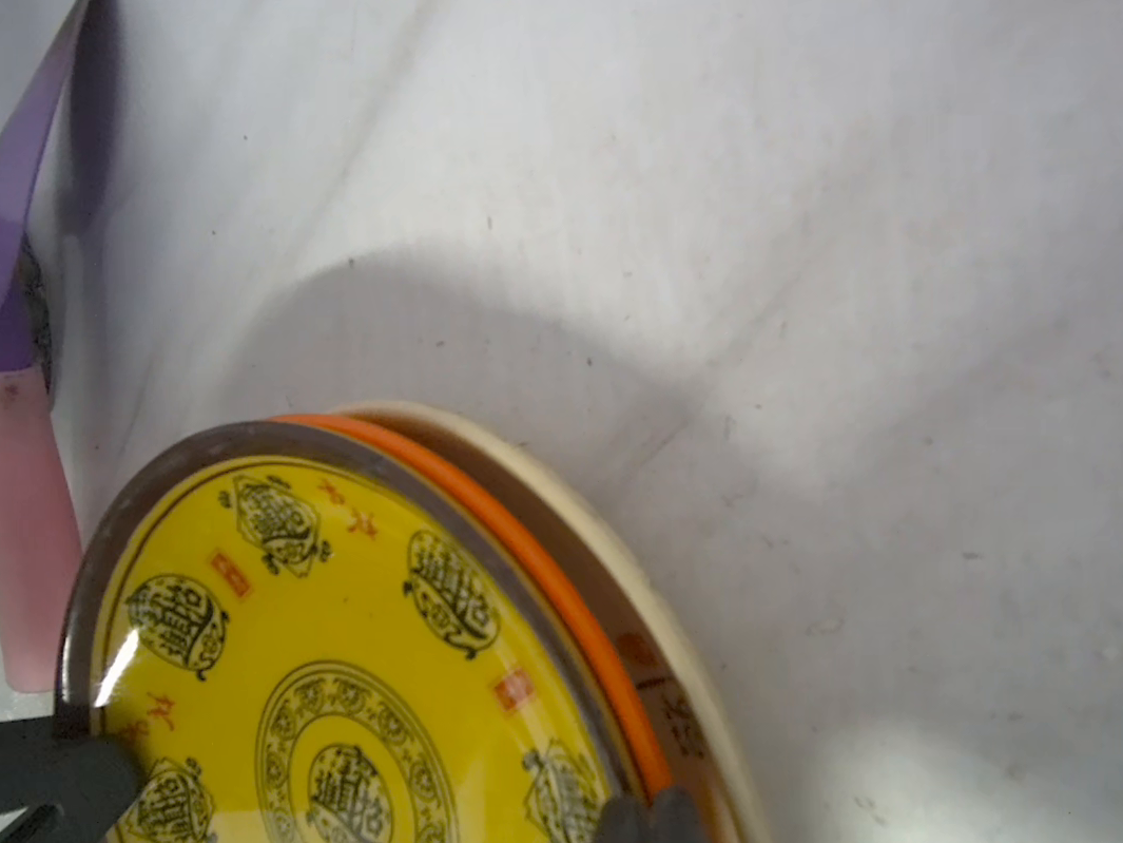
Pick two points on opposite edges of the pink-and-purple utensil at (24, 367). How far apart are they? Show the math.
Actual size ≈ 17.5 cm
Edge pixels: (22, 692), (26, 89)
Size in pixels = √((26 - 22)² + (692 - 89)²) = 603 px
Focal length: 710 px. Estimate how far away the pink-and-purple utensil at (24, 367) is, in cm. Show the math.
Depth = focal length × actual size / size in pixels = 710 × 17.5 / 603 = 20.6 cm
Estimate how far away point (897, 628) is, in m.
0.100
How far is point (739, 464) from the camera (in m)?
0.111
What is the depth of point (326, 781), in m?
0.146
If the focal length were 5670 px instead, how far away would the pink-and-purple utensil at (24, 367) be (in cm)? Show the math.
Depth = focal length × actual size / size in pixels = 5670 × 17.5 / 603 = 164.6 cm
